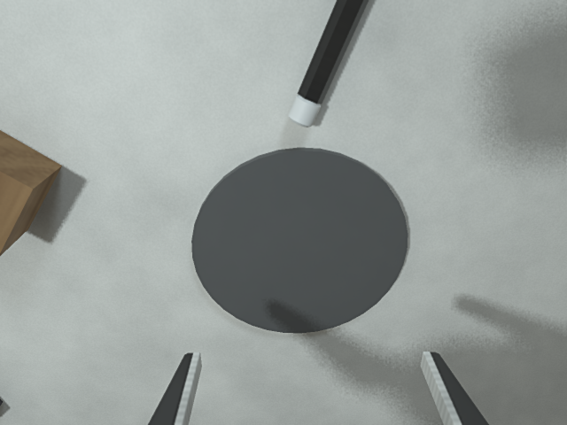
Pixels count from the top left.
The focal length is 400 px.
Is it the coaster seen at (x=299, y=240) or point (x=351, y=343) that's closer to the camera?
Answer: It looks like the coaster seen at (x=299, y=240) is nearer.
How far does the camera sit from point (x=128, y=196)? I need it in mm.
Answer: Around 176 millimeters.
Could you tell me how far apart point (x=254, y=277) and the coaster seen at (x=299, y=240) really are? I need it in mm.
Answer: 30 millimeters
Along the viewing direction, how far away is point (x=252, y=109)? I need it in mm.
Answer: It's 160 millimeters away.
Estimate depth: point (x=91, y=292). I need it in mm.
Answer: It's roughly 200 millimeters from the lens.
What's the z-distance of point (x=254, y=277) from the camera? I need it in mm.
Answer: Depth: 194 millimeters.
Check: point (x=180, y=67) nearer than 300 millimeters to camera?
Answer: yes
